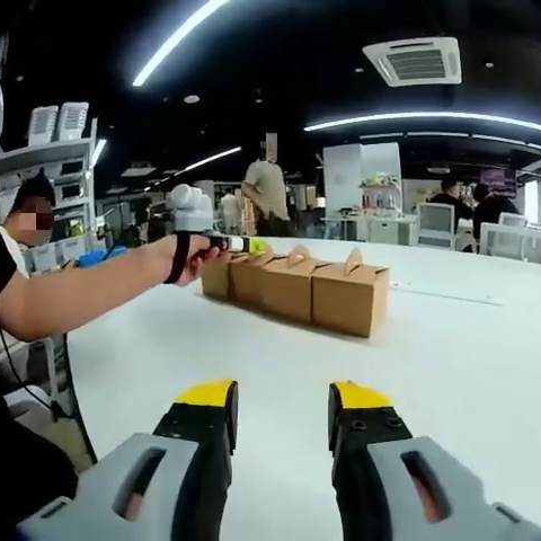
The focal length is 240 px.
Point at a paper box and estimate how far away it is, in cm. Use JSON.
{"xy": [351, 287], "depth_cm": 31.8}
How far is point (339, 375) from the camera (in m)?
0.251
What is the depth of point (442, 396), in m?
0.185
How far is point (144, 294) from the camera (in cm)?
55.5
